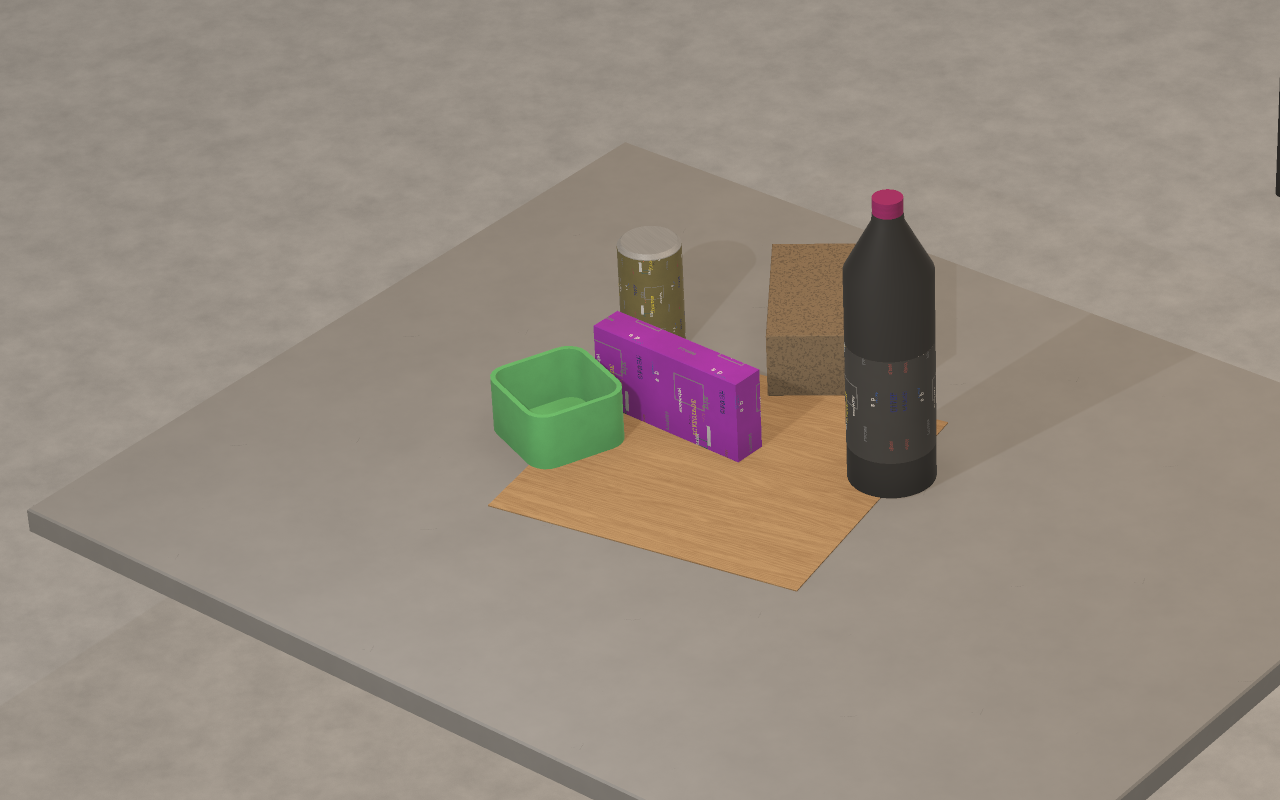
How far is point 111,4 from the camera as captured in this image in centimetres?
691.6

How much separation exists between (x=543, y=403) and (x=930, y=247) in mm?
1743

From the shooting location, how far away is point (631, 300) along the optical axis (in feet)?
14.985

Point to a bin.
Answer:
(557,407)

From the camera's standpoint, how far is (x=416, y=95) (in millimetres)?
6622

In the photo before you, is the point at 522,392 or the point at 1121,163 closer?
the point at 522,392

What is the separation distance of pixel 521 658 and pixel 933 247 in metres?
2.132

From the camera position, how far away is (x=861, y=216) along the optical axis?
246.58 inches

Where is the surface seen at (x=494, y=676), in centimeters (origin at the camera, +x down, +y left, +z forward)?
(25.5, 13.4, 414.0)

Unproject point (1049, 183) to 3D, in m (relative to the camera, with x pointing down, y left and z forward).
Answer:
(-0.304, -0.576, 6.319)

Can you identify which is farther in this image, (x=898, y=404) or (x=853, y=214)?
(x=853, y=214)

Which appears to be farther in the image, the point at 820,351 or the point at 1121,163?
the point at 1121,163

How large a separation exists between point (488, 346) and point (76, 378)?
1478mm

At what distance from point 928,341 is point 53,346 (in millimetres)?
2069

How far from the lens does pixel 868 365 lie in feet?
14.063

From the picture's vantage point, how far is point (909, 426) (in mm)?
4319

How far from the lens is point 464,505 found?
438.5 centimetres

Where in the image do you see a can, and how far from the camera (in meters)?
(652, 277), 4.545 meters

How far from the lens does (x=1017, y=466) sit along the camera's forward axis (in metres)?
4.401
